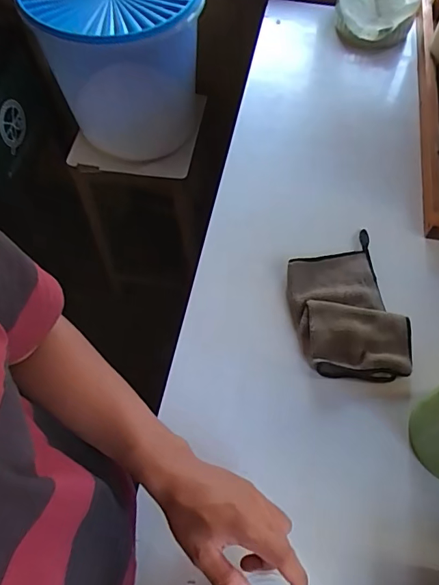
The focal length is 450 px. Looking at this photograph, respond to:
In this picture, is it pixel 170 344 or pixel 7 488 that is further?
pixel 170 344

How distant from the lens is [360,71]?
32.74 inches

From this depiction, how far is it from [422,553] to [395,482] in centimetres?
7.1

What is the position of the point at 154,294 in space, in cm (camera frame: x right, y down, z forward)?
(-20.8, 0.6, 148.4)

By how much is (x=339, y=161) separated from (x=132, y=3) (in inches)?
18.91

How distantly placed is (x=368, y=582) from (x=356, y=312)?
0.298 metres

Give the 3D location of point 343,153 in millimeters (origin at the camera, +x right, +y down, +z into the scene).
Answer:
(208, -232, 733)

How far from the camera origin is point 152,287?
1.474 meters

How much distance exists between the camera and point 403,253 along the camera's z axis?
643mm

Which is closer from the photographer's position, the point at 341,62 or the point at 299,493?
the point at 299,493

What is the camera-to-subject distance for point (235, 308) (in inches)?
23.99

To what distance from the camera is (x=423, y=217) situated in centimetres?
63.7

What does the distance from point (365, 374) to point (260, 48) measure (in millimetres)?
684

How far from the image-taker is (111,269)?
1.443 metres

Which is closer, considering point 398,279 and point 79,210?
point 398,279

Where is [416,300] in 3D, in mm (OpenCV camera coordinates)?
(294, 11, 647)

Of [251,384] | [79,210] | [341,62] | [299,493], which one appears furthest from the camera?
[79,210]

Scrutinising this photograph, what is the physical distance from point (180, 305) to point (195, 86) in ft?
2.254

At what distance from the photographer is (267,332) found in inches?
23.20

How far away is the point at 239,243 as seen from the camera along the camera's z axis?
0.641m

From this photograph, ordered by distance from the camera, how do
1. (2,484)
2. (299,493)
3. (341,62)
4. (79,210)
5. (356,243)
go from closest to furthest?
(2,484) < (299,493) < (356,243) < (341,62) < (79,210)

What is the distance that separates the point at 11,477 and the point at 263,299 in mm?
381

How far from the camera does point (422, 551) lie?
46.0cm
